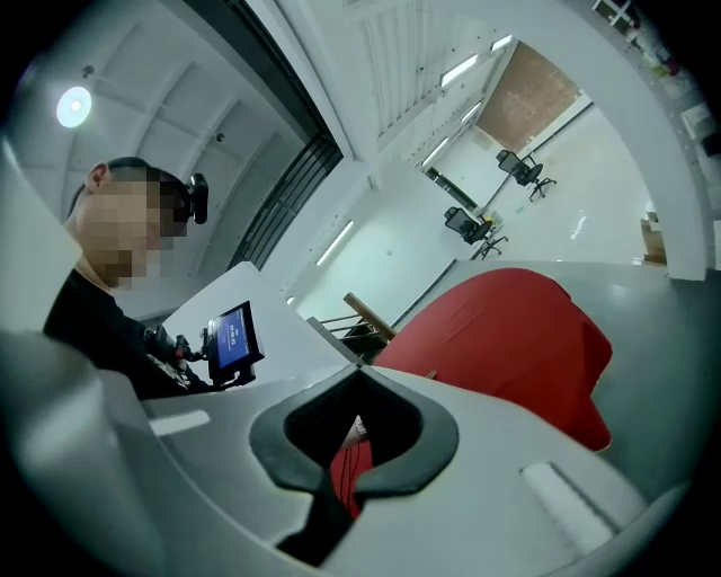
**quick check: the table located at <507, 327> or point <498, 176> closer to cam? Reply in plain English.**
The closer one is the table located at <507, 327>.

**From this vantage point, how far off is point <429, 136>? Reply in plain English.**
Around 3.46 metres.

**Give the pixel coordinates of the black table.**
I can't see the black table here.

